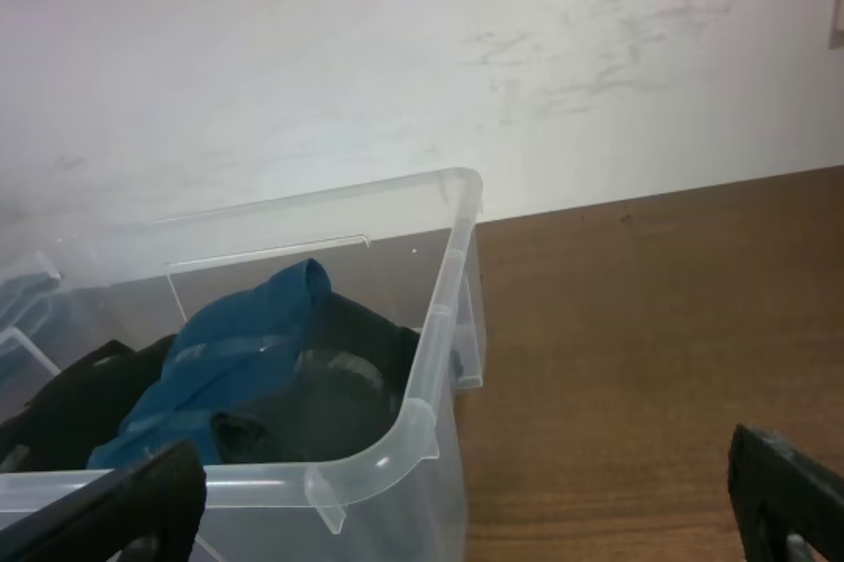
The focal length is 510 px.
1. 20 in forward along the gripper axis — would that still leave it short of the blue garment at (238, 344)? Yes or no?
no
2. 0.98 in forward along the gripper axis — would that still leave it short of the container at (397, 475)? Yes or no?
yes
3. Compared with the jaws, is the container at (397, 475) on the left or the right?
left
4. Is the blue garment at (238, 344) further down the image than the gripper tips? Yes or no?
no
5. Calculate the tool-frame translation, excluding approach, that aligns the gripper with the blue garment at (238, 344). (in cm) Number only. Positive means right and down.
[-14.0, 11.1]
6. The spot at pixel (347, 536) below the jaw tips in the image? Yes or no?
yes
